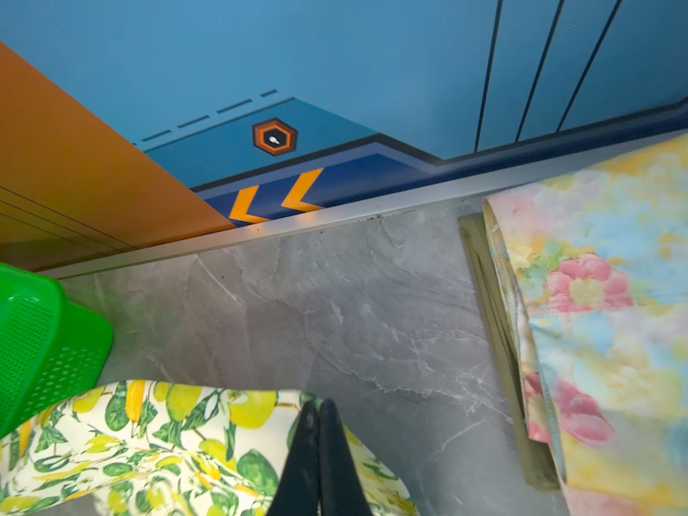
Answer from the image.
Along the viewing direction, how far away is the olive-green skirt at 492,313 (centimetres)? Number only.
25.9
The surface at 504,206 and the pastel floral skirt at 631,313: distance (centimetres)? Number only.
9.9
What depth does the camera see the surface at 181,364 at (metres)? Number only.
0.346
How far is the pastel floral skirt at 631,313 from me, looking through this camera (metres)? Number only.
0.206
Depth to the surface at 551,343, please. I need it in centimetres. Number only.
21.7
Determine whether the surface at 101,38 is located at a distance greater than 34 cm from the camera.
No
